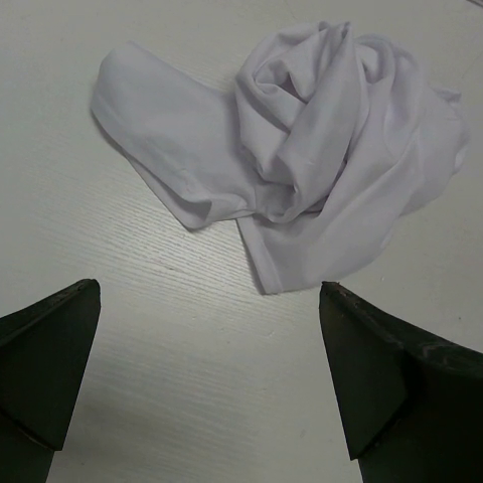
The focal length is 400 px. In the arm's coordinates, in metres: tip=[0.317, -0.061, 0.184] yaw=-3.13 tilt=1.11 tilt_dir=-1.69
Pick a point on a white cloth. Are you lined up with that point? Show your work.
White cloth: at (333, 140)
Where the gripper would land, going straight down: (158, 310)
Error right in the picture ~ 0.111 m
Error up in the picture ~ 0.120 m
Picture right, in the arm's axes = (cos(yaw), sin(yaw)) = (cos(-3.13), sin(-3.13)) = (-1.000, -0.012)
Picture up, in the arm's axes = (-sin(yaw), cos(yaw)) = (0.012, -1.000)
Move = error right * picture right + error up * picture up = 0.111 * (-1.000, -0.012) + 0.120 * (0.012, -1.000) = (-0.110, -0.121) m
Target = tip + move = (0.317, -0.061) + (-0.110, -0.121) = (0.207, -0.182) m
Distance to move = sqrt((-0.110)**2 + (-0.121)**2) = 0.164 m
Lined up (within 0.02 m)? 0.164 >= 0.02, so no
